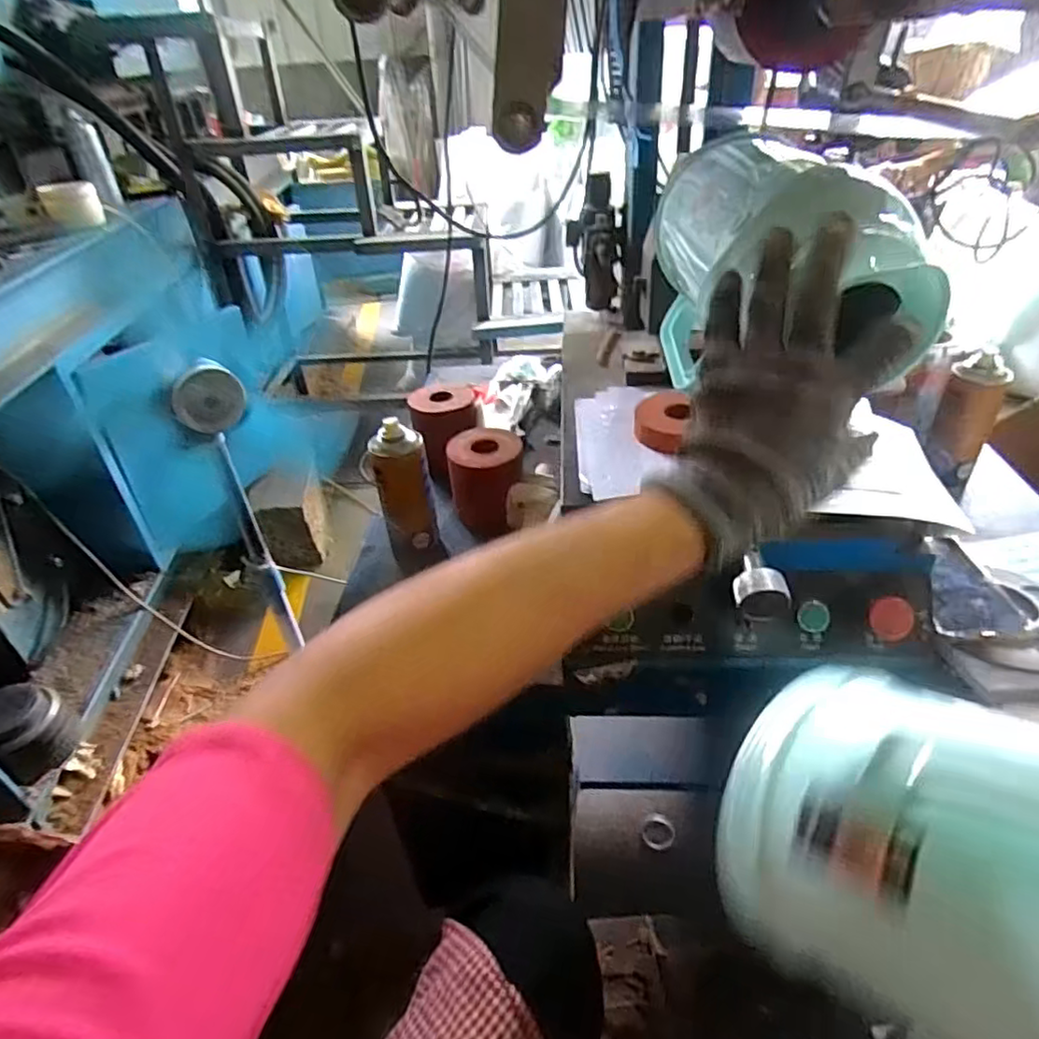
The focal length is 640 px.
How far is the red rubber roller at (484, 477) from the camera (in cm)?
86.0
